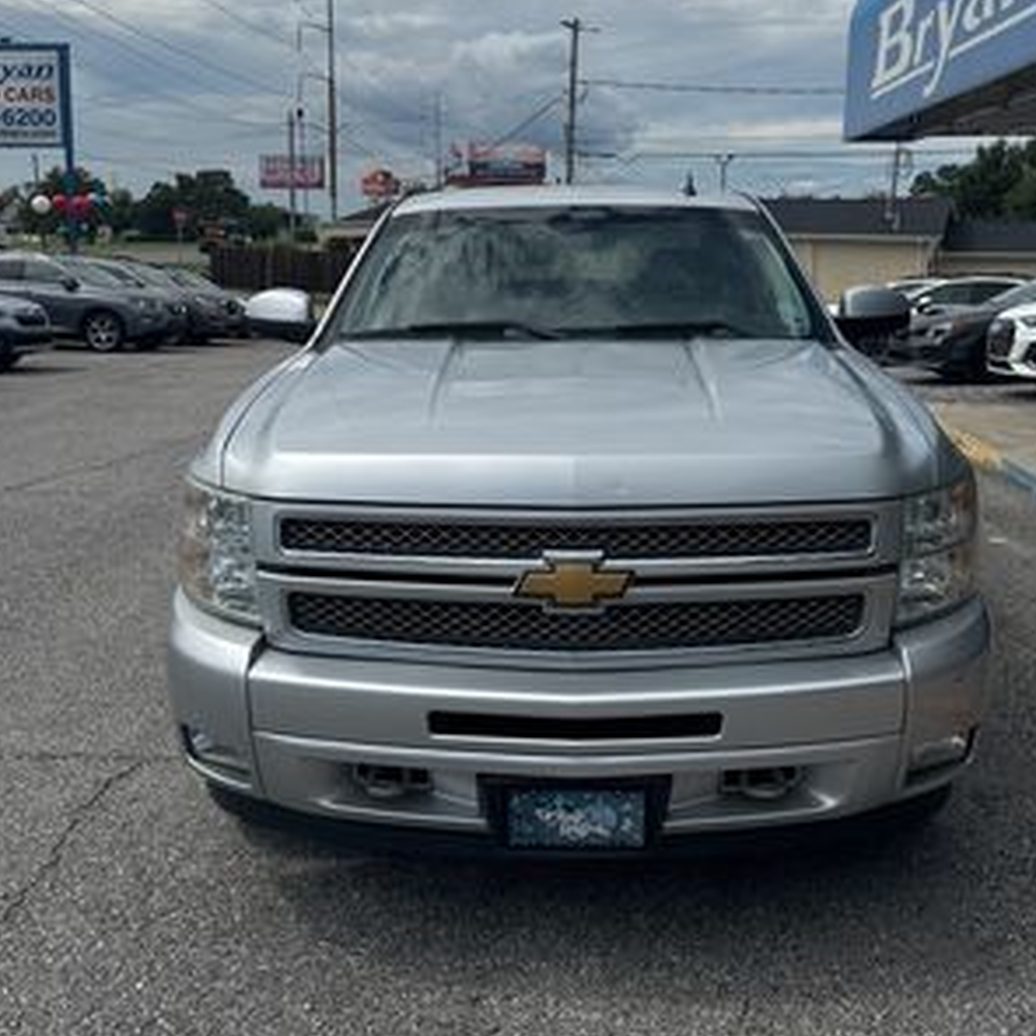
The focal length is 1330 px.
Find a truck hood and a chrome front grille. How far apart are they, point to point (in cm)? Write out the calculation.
Truck hood: pixel (582, 425), depth: about 330.1 cm
Chrome front grille: pixel (575, 537), depth: about 309.6 cm
Gap in the image plane: about 25.3 cm
Depth gap = 330.1 - 309.6 = 20.5 cm
Total distance = sqrt(gap in the image plane^2 + depth gap^2) = sqrt(25.3^2 + 20.5^2) = 32.6 cm
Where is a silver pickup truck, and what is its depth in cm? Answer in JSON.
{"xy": [575, 540], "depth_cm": 309.4}
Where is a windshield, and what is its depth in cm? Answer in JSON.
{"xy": [579, 274], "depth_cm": 469.1}
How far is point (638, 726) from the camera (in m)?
3.02
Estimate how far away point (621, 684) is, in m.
3.04
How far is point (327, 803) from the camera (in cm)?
313.8
